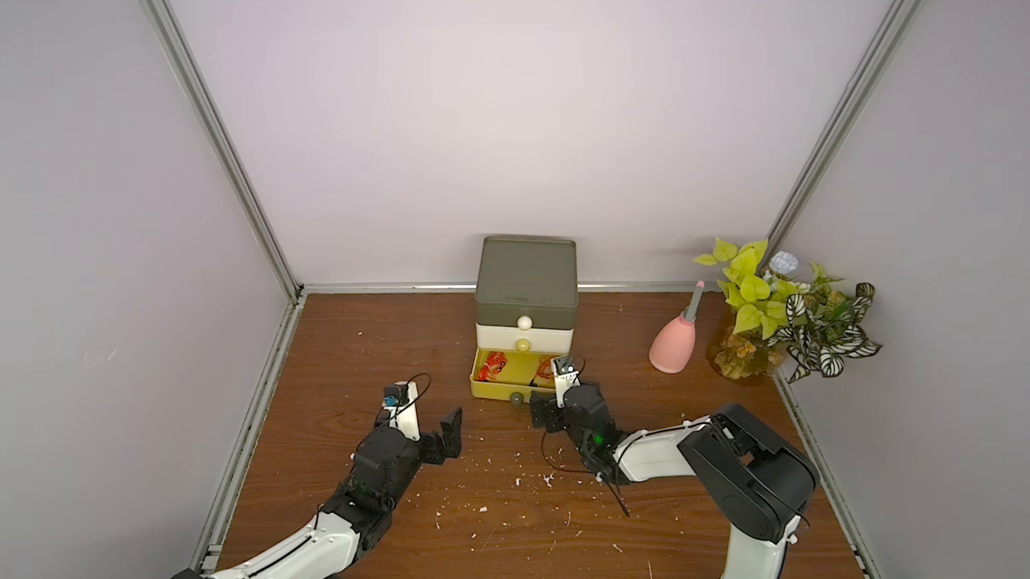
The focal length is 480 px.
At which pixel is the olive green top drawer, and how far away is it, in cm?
(544, 306), 92.4 cm
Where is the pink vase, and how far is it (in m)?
(672, 349), 1.031 m
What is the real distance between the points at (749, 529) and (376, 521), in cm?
45.2
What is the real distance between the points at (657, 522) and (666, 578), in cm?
9.3
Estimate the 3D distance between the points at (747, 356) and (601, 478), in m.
0.467
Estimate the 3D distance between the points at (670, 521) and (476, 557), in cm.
35.6
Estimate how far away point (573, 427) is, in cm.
78.5
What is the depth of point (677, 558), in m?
0.826
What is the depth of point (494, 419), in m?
0.999
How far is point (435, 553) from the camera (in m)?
0.832
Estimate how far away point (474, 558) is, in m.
0.826
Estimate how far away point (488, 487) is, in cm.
90.4
